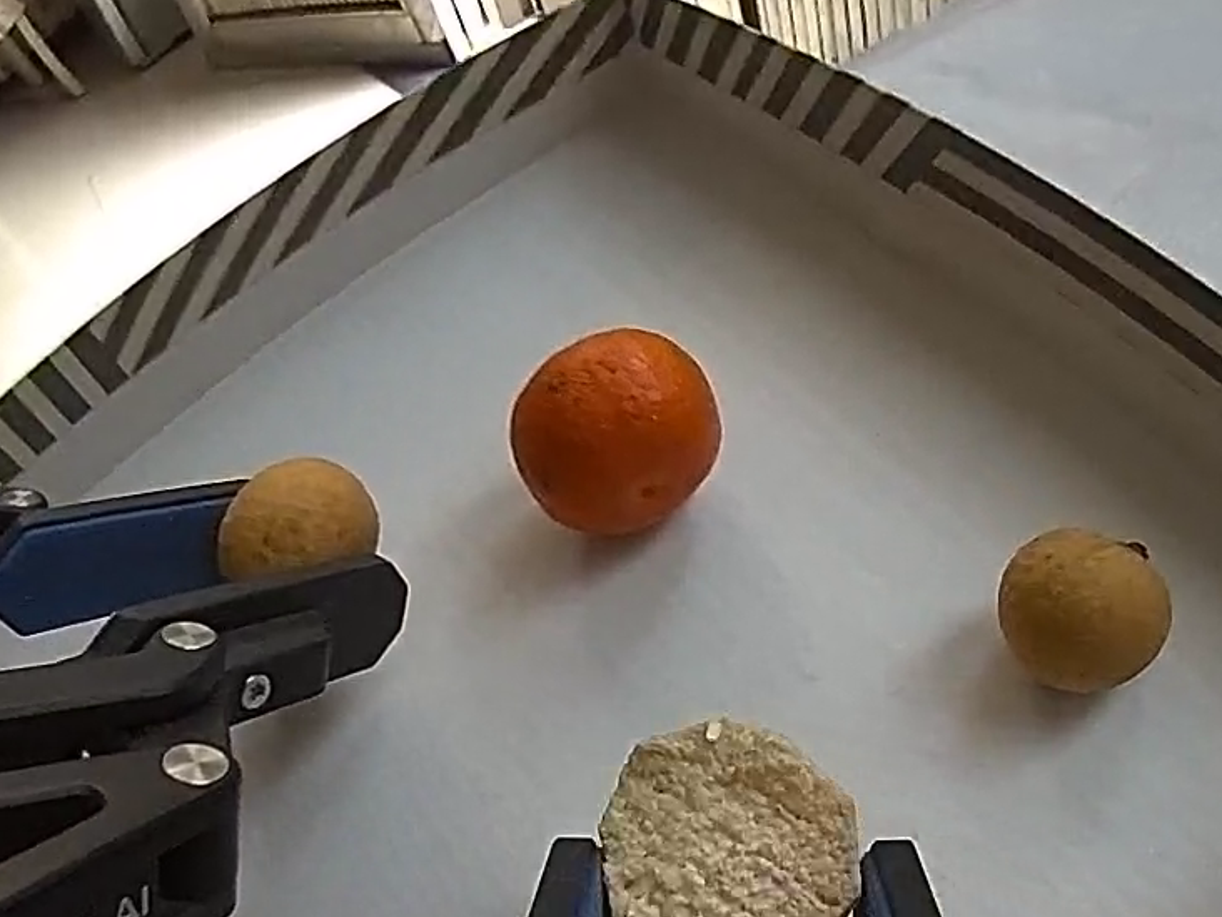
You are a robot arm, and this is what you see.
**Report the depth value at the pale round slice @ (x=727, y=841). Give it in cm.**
It's about 11.6 cm away.

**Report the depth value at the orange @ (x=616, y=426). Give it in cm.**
It's about 15.2 cm away.

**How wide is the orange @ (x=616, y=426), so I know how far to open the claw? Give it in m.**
Looks like 0.032 m.

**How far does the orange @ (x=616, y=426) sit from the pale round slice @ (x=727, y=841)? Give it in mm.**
Approximately 66 mm.

